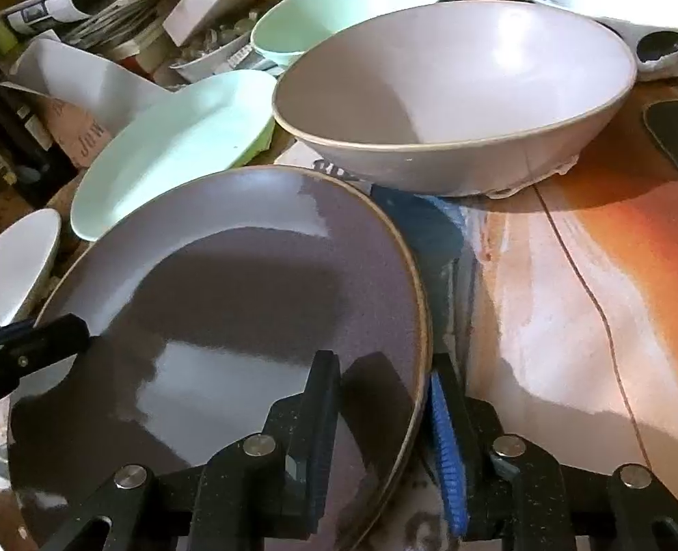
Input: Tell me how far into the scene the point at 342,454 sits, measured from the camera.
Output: 11.0 centimetres.
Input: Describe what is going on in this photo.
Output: Black gripper fingers are positioned around the rim of a large dark plate on a cluttered surface. Behind it are a pale bowl with a tan rim and some mint green dishes. The surface to the right has orange, white and blue colouring, and assorted clutter fills the upper left.
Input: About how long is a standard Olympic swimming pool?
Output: 50 metres.
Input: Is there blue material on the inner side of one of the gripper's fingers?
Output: Yes, there is.
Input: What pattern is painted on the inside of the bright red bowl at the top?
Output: The large bowl at the top isn't red; it is a pale greyish-pink with a plain inside.
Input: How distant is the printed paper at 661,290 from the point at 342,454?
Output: 11.2 centimetres.
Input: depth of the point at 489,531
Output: 6.3 centimetres.
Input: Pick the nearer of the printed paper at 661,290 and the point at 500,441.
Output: The point at 500,441.
